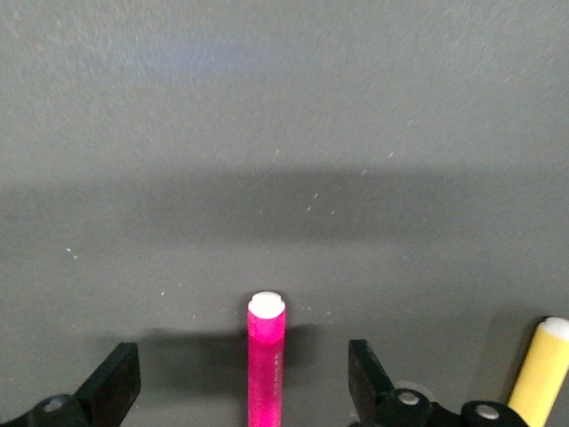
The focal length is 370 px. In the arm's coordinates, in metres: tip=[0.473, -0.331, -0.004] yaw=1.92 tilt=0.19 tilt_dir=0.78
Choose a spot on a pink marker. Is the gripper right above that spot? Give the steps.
Pink marker: pixel (266, 375)
Going straight down, the gripper lands at: (245, 366)
Offset right in the picture ≈ 0.008 m
Offset up in the picture ≈ 0.001 m
Picture right, in the arm's axes = (cos(yaw), sin(yaw)) = (cos(1.92), sin(1.92)) = (-0.342, 0.940)
Picture up, in the arm's axes = (-sin(yaw), cos(yaw)) = (-0.940, -0.342)
Move = offset right * picture right + offset up * picture up = 0.008 * (-0.342, 0.940) + 0.001 * (-0.940, -0.342) = (-0.004, 0.007) m
Goal = tip + move = (0.473, -0.331) + (-0.004, 0.007) = (0.469, -0.324) m
Distance to move = sqrt((-0.004)^2 + 0.007^2) = 0.008 m
Lined up (within 0.02 m)? 0.008 < 0.02, so yes
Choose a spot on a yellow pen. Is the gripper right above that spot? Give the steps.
Yellow pen: pixel (542, 373)
Going straight down, the gripper lands at: (245, 366)
Offset right in the picture ≈ 0.135 m
Offset up in the picture ≈ -0.008 m
Picture right, in the arm's axes = (cos(yaw), sin(yaw)) = (cos(1.92), sin(1.92)) = (-0.342, 0.940)
Picture up, in the arm's axes = (-sin(yaw), cos(yaw)) = (-0.940, -0.342)
Move = offset right * picture right + offset up * picture up = 0.135 * (-0.342, 0.940) + (-0.008) * (-0.940, -0.342) = (-0.039, 0.130) m
Goal = tip + move = (0.473, -0.331) + (-0.039, 0.130) = (0.434, -0.201) m
Distance to move = sqrt((-0.039)^2 + 0.130^2) = 0.136 m
Lined up (within 0.02 m)? 0.136 >= 0.02, so no
